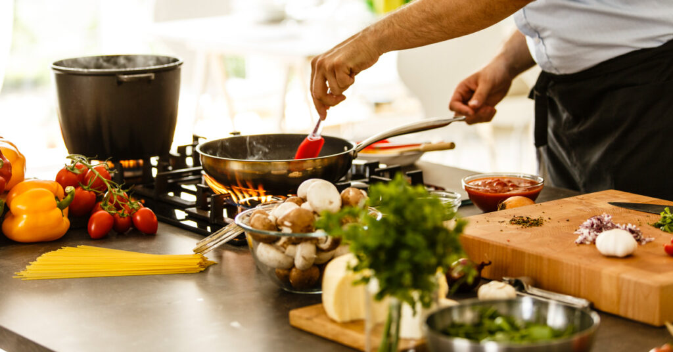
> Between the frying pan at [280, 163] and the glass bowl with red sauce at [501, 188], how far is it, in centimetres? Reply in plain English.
The 3D distance between the glass bowl with red sauce at [501, 188] and the frying pan at [280, 163] comes to 37.2 centimetres.
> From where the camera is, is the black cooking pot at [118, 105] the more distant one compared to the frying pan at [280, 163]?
yes
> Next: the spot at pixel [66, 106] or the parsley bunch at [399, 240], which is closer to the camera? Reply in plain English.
Of the spot at pixel [66, 106] and the parsley bunch at [399, 240], the shallower in depth is the parsley bunch at [399, 240].
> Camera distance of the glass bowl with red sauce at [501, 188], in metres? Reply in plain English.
The glass bowl with red sauce at [501, 188] has a depth from the camera of 1.878 metres.
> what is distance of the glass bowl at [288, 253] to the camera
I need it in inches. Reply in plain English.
The z-distance from the camera to the glass bowl at [288, 253] is 58.3 inches.
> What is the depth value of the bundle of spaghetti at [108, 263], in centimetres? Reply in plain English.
From the lens, the bundle of spaghetti at [108, 263] is about 164.6 centimetres away.
